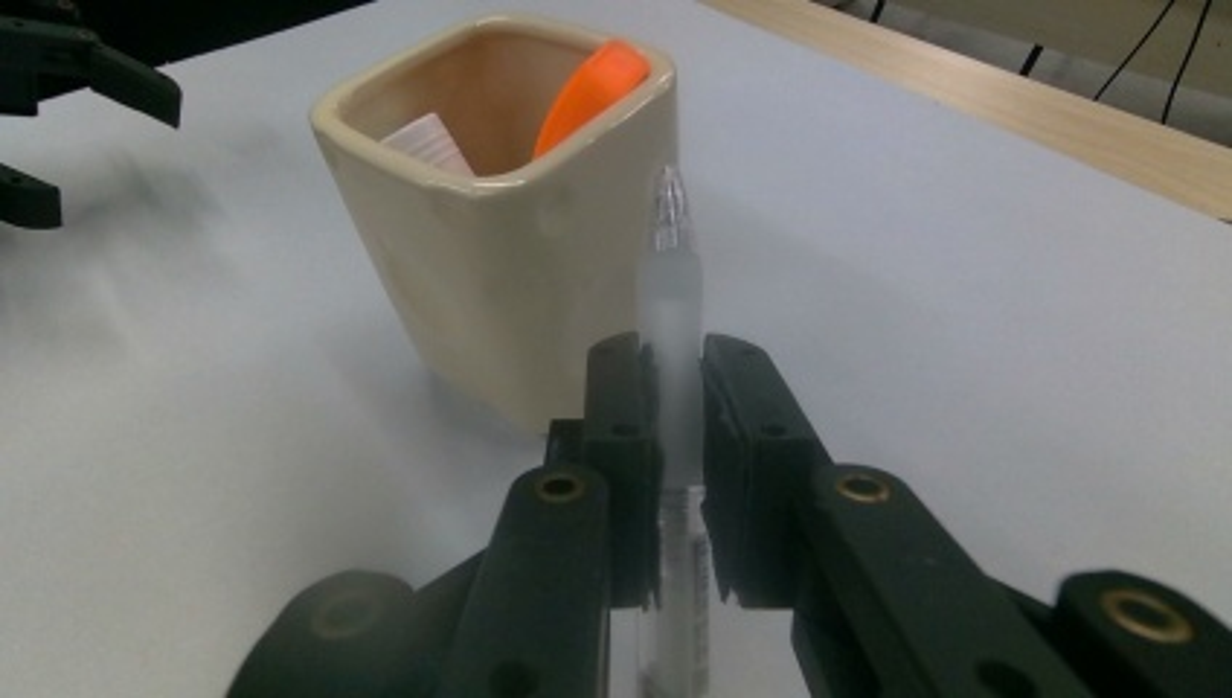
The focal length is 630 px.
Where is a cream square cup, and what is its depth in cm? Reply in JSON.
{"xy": [507, 245], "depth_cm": 15.0}
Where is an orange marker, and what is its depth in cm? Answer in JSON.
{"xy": [614, 71], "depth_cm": 16.4}
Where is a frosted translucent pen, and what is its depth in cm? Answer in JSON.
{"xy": [672, 635], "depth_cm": 8.6}
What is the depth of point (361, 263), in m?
0.292
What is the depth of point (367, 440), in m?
0.226
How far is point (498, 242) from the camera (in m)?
0.149
